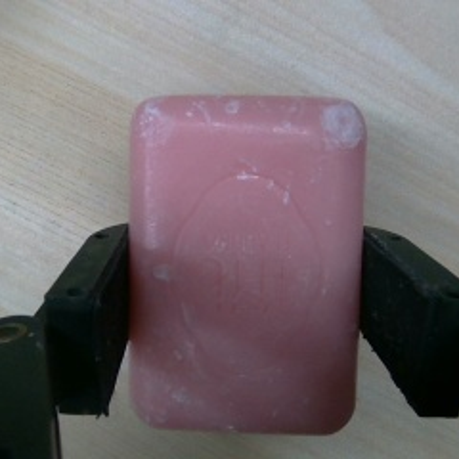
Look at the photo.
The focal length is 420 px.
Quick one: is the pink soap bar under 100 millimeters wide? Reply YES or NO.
YES

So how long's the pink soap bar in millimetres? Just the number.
70

